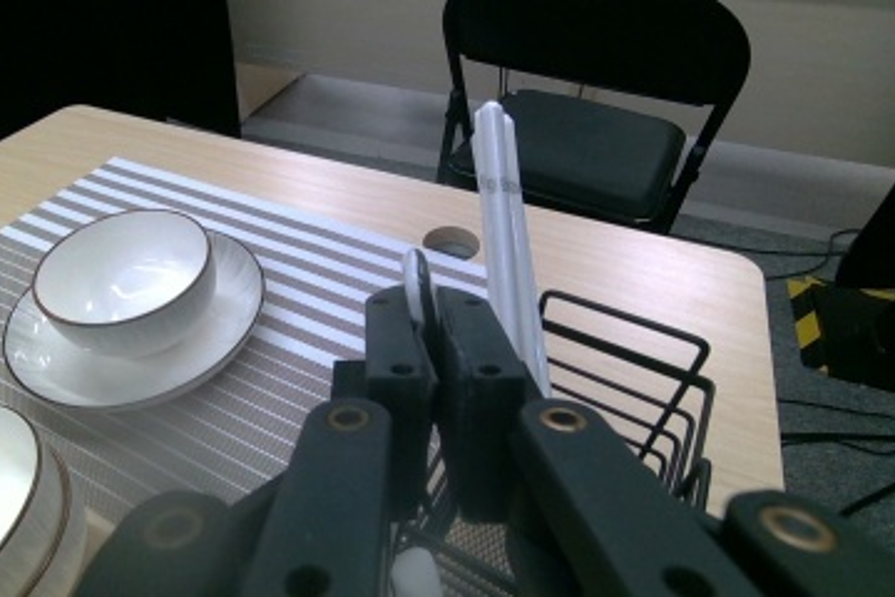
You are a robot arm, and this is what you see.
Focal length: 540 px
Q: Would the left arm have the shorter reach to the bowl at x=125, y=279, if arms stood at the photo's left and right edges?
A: yes
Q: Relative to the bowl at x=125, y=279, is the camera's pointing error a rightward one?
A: yes
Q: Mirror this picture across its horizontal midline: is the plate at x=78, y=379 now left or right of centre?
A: left
